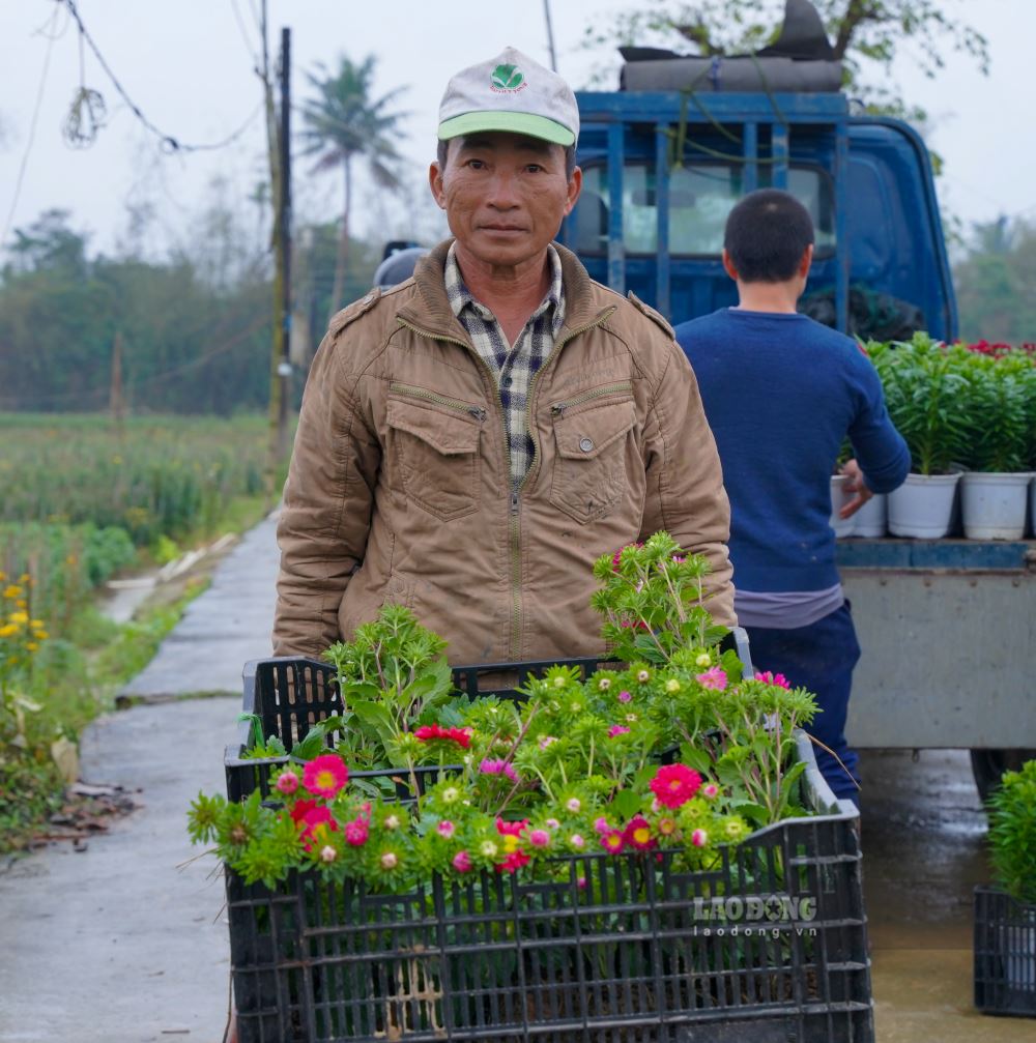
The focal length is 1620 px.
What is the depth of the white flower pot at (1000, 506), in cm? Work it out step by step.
Edge pixels: (960, 506), (1027, 506)
Actual span ≈ 18.6 cm
Apparent span = 1027 - 960 = 67 px
Distance = focal length · actual span / apparent span = 1620 · 18.6 / 67 = 449.7 cm
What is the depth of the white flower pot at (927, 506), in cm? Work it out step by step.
Edge pixels: (887, 506), (953, 506)
Actual span ≈ 18.5 cm
Apparent span = 953 - 887 = 66 px
Distance = focal length · actual span / apparent span = 1620 · 18.5 / 66 = 454.1 cm
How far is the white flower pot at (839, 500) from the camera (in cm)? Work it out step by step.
Edge pixels: (832, 475), (846, 537)
Actual span ≈ 17.7 cm
Apparent span = √((846 - 832)² + (537 - 475)²) = 64 px
Distance = focal length · actual span / apparent span = 1620 · 17.7 / 64 = 448.0 cm
